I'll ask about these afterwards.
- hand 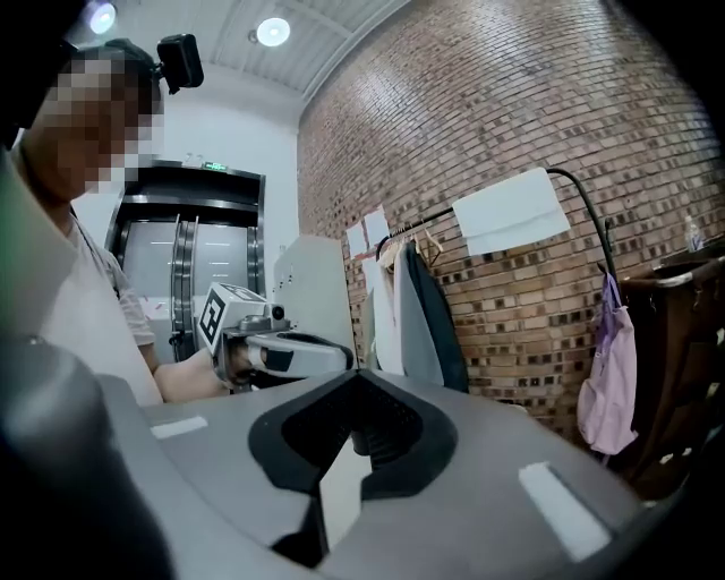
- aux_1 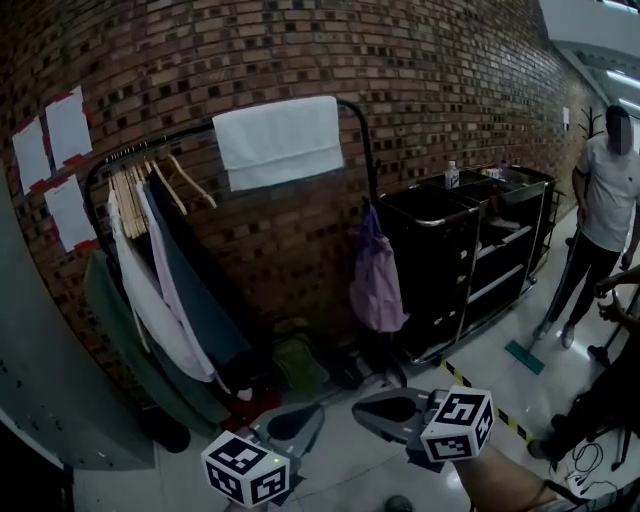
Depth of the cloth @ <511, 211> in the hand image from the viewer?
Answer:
~0.51 metres
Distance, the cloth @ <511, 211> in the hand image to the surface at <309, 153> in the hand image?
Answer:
~2.87 metres
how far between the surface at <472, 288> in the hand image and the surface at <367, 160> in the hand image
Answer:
~1.39 metres
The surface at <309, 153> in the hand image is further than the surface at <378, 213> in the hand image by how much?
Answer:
~0.94 metres
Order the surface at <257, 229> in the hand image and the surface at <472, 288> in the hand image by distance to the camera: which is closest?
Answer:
the surface at <472, 288> in the hand image
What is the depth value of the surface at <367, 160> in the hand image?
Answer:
~1.36 metres
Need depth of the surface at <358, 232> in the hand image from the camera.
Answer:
~1.48 metres
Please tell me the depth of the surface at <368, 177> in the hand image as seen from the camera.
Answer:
~1.36 metres
